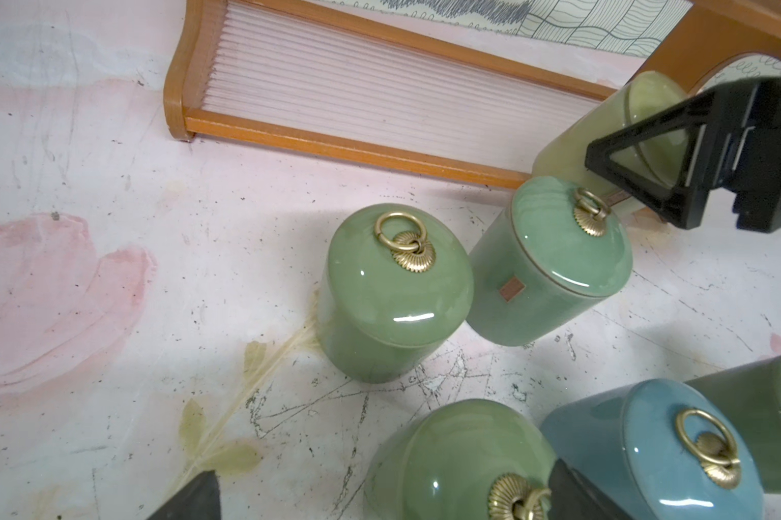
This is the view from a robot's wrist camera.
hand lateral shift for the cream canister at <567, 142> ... right 13.8 cm
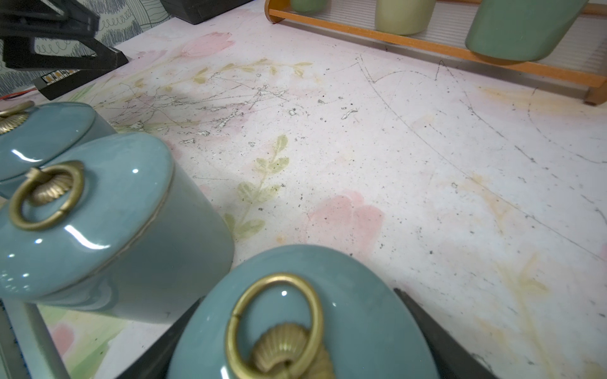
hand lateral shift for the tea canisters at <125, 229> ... left 6.8 cm
